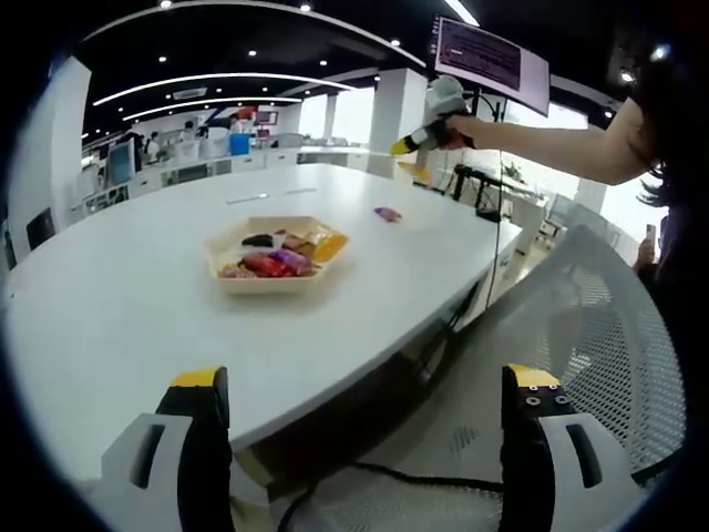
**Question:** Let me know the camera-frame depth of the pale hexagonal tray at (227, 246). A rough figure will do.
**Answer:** Roughly 32 cm.

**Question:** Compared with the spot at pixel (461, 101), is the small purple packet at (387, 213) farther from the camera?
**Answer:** Yep

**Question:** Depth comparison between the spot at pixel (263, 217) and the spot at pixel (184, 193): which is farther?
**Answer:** The spot at pixel (184, 193), it's more distant.

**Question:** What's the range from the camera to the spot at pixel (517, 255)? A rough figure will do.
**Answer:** Its depth is about 243 cm.

